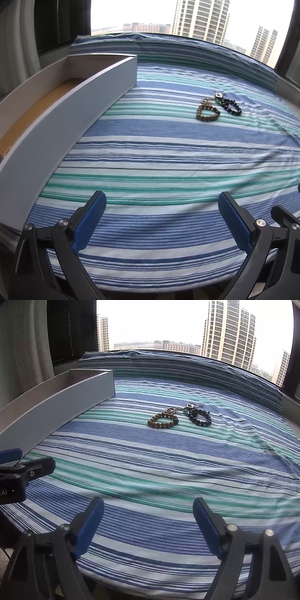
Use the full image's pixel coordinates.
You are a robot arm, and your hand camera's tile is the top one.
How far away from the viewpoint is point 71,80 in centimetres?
44.3

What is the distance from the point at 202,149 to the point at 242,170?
0.313 ft

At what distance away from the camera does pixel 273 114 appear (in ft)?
1.31

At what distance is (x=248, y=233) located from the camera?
5.6 cm

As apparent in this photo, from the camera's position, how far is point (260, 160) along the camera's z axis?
255mm

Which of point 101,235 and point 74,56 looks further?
point 74,56

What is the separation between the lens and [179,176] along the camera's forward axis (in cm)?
22.9

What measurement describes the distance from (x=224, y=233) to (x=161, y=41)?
2.335ft

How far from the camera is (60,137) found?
8.42 inches

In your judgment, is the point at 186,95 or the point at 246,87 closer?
the point at 186,95

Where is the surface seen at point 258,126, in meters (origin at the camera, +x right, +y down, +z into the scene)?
(0.324, -0.075, 0.335)

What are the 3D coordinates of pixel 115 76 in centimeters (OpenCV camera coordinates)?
(-8.3, -17.3, 29.9)

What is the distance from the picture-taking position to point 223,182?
22.3 cm

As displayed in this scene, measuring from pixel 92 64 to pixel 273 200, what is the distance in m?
0.62

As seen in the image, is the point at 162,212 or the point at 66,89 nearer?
the point at 162,212

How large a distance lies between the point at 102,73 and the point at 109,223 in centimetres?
27.4

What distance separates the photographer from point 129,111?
1.080ft
